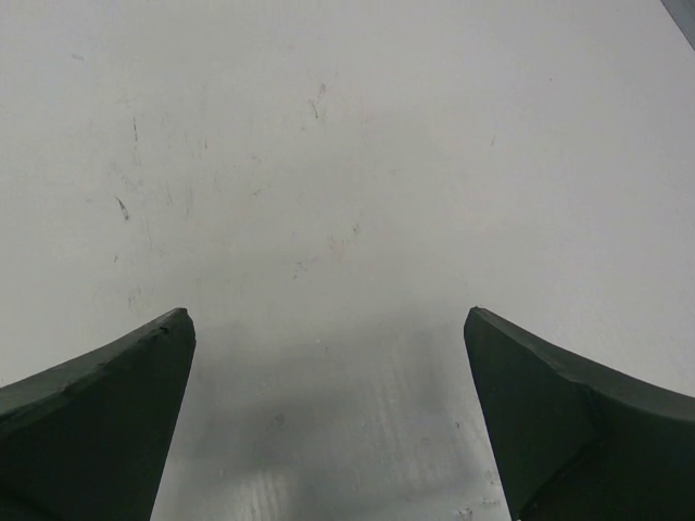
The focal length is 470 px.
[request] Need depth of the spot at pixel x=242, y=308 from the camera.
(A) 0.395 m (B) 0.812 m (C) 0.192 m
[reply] C
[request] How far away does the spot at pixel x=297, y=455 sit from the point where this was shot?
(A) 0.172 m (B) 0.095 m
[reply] A
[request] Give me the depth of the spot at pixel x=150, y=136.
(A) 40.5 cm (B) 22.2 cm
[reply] B
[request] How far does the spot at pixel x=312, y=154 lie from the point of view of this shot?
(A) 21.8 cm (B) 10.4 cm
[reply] A
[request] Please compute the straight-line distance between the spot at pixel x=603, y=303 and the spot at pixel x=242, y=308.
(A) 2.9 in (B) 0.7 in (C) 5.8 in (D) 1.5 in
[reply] C
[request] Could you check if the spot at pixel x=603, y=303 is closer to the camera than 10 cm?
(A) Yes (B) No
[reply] B
